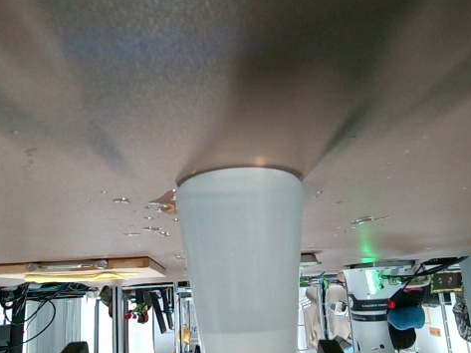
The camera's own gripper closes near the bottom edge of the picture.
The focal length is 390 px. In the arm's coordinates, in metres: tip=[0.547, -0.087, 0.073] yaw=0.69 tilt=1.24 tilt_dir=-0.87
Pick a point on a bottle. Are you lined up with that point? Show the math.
Bottle: pixel (238, 261)
Where the gripper would land, going straight down: (198, 162)
Offset right in the picture ≈ 0.016 m
Offset up in the picture ≈ -0.012 m
Picture right, in the arm's axes = (cos(yaw), sin(yaw)) = (cos(0.69), sin(0.69)) = (0.771, 0.637)
Picture up, in the arm's axes = (-sin(yaw), cos(yaw)) = (-0.637, 0.771)
Move = offset right * picture right + offset up * picture up = 0.016 * (0.771, 0.637) + (-0.012) * (-0.637, 0.771) = (0.020, 0.001) m
New position = tip + move = (0.547, -0.087) + (0.020, 0.001) = (0.567, -0.086) m
Length of the move = sqrt(0.020^2 + 0.001^2) = 0.02002 m
Lined up (within 0.02 m)? 0.02002 >= 0.02, so no
